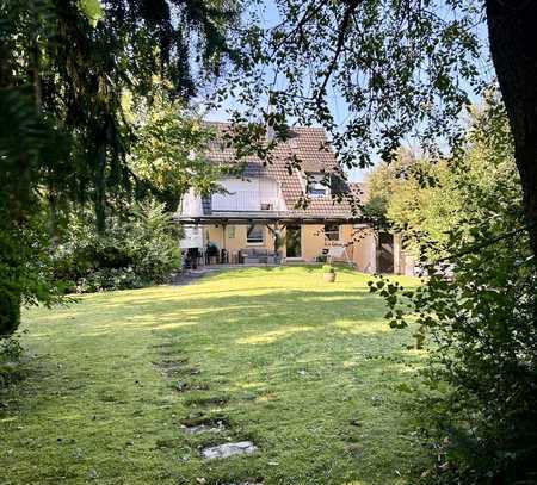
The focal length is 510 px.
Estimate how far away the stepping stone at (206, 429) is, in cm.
436.1
